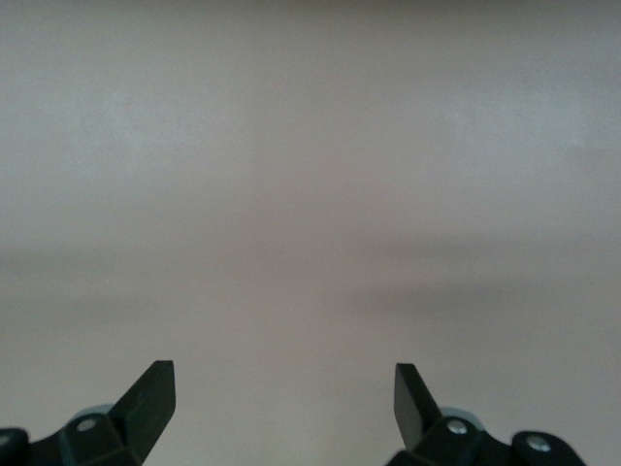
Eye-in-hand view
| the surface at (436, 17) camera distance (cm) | 51.4 |
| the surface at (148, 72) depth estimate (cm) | 51.1 |
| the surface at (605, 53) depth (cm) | 53.2 |
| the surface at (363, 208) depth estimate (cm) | 55.8 |
